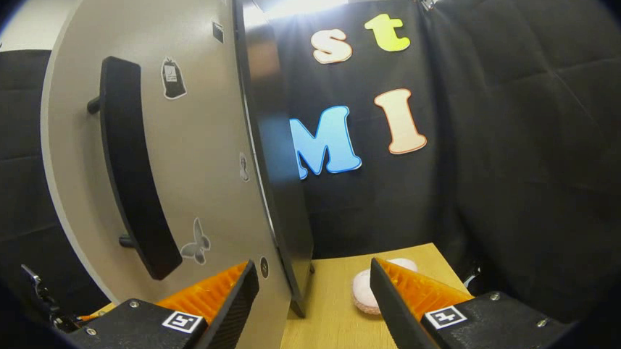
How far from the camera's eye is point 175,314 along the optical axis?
0.067 meters

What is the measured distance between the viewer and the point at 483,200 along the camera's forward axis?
0.661m

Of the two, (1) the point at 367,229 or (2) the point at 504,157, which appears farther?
(1) the point at 367,229

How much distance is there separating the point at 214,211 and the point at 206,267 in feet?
0.244

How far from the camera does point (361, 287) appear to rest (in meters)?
0.482

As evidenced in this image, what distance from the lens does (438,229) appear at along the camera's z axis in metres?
0.850

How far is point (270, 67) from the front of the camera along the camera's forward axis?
511mm

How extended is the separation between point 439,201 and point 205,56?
0.945m

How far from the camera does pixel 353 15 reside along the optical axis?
0.937 meters

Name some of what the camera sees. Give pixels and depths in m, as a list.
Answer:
- open door (186, 132): 0.212 m

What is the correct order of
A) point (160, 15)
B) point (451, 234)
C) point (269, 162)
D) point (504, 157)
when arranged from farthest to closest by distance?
point (451, 234) → point (504, 157) → point (269, 162) → point (160, 15)

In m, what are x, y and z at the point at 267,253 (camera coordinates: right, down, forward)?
(-0.073, 0.154, 0.370)

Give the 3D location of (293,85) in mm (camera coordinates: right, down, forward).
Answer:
(-75, -452, 964)

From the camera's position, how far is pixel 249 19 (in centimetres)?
37.9

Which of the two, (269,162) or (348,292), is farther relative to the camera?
(348,292)

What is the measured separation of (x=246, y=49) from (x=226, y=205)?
0.316 metres

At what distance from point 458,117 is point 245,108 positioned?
812 millimetres

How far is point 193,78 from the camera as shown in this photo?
230mm
